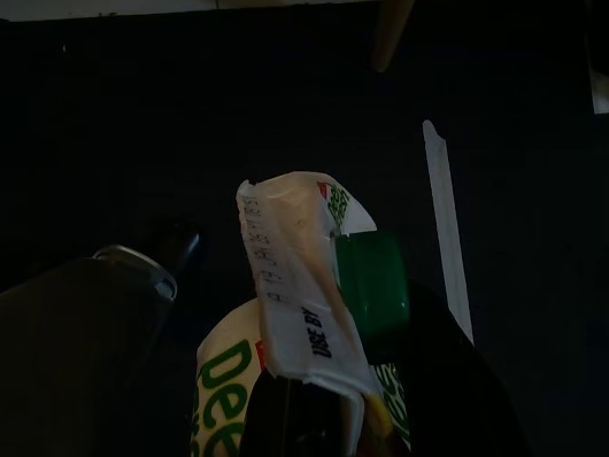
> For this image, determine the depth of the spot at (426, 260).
Estimated at 696 mm.
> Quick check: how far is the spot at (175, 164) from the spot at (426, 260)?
Roughly 399 mm.
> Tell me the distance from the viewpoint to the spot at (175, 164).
660 mm or so.
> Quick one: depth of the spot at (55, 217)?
Roughly 644 mm.
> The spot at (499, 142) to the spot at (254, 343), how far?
Somewhere around 682 mm.
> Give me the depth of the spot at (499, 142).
Around 699 mm.
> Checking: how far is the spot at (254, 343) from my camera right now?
I'd estimate 119 mm.
